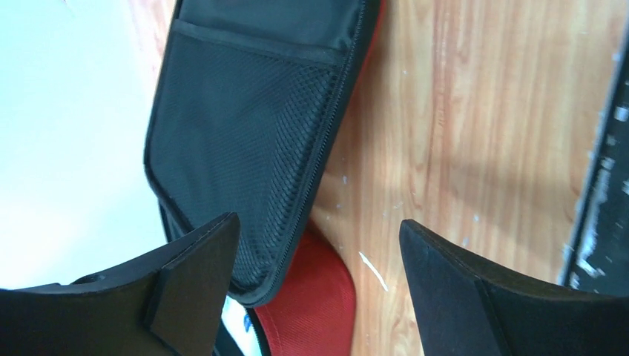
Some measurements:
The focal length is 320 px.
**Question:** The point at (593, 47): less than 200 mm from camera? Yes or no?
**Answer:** Yes

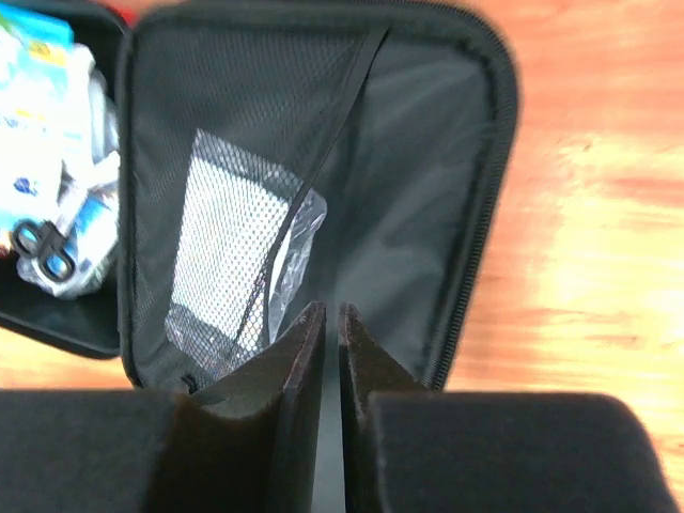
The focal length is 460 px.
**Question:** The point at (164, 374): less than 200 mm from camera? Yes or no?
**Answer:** No

